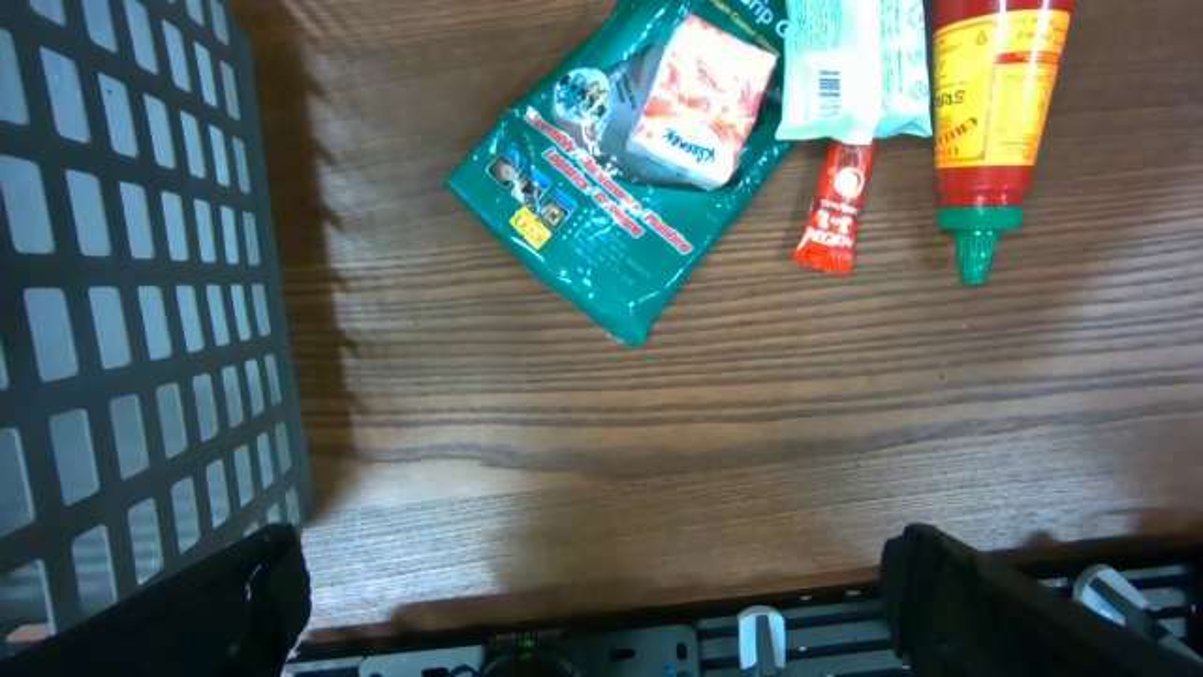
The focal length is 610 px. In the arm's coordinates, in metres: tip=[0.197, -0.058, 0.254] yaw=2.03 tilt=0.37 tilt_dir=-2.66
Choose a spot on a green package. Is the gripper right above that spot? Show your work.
Green package: at (615, 170)
Spot straight below the gripper: (604, 359)
Gap right in the picture ≈ 0.005 m
Gap up in the picture ≈ 0.105 m
Picture right, in the arm's axes = (cos(yaw), sin(yaw)) = (cos(2.03), sin(2.03)) = (-0.443, 0.896)
Picture up, in the arm's axes = (-sin(yaw), cos(yaw)) = (-0.896, -0.443)
Move = gap right × picture right + gap up × picture up = 0.005 × (-0.443, 0.896) + 0.105 × (-0.896, -0.443) = (-0.096, -0.042) m
New position = tip + move = (0.197, -0.058) + (-0.096, -0.042) = (0.101, -0.100) m
Length of the move = √((-0.096)² + (-0.042)²) = 0.105 m
Lined up (within 0.02 m)? 0.105 ≥ 0.02, so no
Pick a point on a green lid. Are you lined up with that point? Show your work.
Green lid: at (974, 224)
Spot straight below the gripper: (604, 359)
Gap right in the picture ≈ 0.196 m
Gap up in the picture ≈ 0.078 m
Picture right, in the arm's axes = (cos(yaw), sin(yaw)) = (cos(2.03), sin(2.03)) = (-0.443, 0.896)
Picture up, in the arm's axes = (-sin(yaw), cos(yaw)) = (-0.896, -0.443)
Move = gap right × picture right + gap up × picture up = 0.196 × (-0.443, 0.896) + 0.078 × (-0.896, -0.443) = (-0.157, 0.141) m
New position = tip + move = (0.197, -0.058) + (-0.157, 0.141) = (0.040, 0.083) m
Length of the move = √((-0.157)² + 0.141²) = 0.211 m
Lined up (within 0.02 m)? 0.211 ≥ 0.02, so no
